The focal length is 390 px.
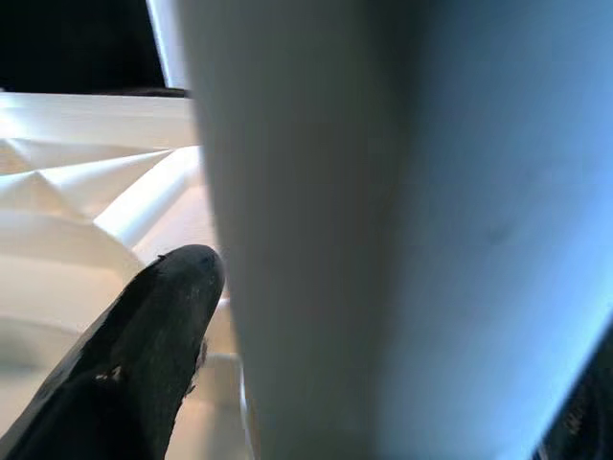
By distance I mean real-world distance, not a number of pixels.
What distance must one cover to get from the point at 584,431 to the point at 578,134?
0.048 metres

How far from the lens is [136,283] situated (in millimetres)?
74

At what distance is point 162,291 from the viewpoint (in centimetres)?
7.3

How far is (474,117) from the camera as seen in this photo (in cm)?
4.2

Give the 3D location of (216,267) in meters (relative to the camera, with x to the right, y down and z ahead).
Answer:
(-0.022, 0.010, 0.090)

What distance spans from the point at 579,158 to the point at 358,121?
1.02 inches

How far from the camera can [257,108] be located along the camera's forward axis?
41 mm

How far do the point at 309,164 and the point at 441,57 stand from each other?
1.8 centimetres

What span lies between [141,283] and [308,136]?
0.049 m

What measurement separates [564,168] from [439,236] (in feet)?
0.053

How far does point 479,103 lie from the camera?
41 millimetres

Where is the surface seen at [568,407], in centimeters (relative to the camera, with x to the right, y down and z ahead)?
(4.3, 3.0, 6.4)

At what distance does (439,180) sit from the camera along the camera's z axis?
1.76 inches

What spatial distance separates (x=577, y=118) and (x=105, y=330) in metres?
0.072

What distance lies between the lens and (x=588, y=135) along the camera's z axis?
4.3 centimetres

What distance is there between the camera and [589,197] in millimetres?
46

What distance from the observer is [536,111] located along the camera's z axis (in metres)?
0.042

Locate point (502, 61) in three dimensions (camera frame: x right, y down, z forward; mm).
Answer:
(20, -17, 40)
